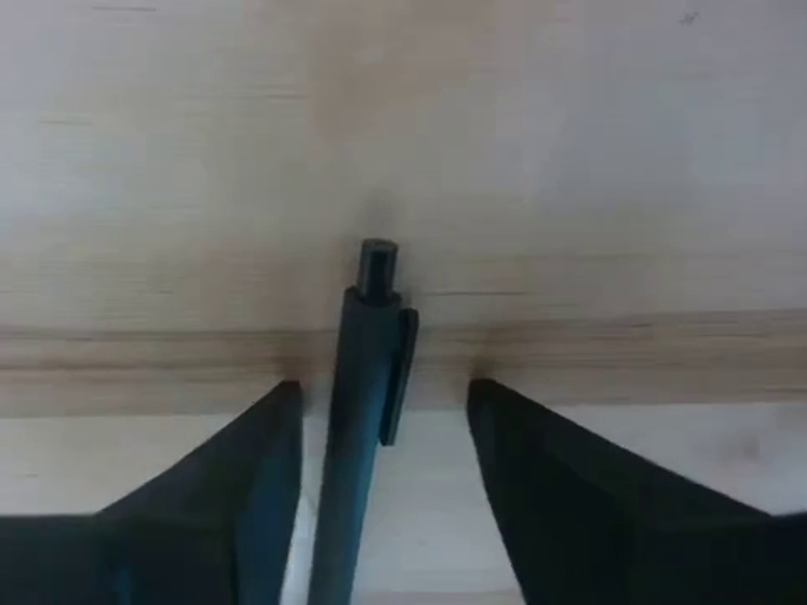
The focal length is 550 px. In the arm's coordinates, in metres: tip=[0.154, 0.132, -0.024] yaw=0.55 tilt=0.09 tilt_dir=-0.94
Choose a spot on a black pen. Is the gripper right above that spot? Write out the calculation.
Black pen: pixel (360, 420)
Going straight down, the gripper lands at: (388, 397)
Offset right in the image ≈ -0.006 m
Offset up in the image ≈ 0.005 m (as if seen from straight overhead; perspective puts the point's pixel below the landing spot)
Image right, in the arm's axes = (cos(yaw), sin(yaw)) = (cos(0.55), sin(0.55)) = (0.853, 0.523)
Image up, in the arm's axes = (-sin(yaw), cos(yaw)) = (-0.523, 0.853)
Move = offset right × image right + offset up × image up = -0.006 × (0.853, 0.523) + 0.005 × (-0.523, 0.853) = (-0.008, 0.001) m
Target = tip + move = (0.154, 0.132) + (-0.008, 0.001) = (0.146, 0.133) m
Distance to move = √((-0.008)² + 0.001²) = 0.008 m
Lined up (within 0.02 m)? 0.008 < 0.02, so yes
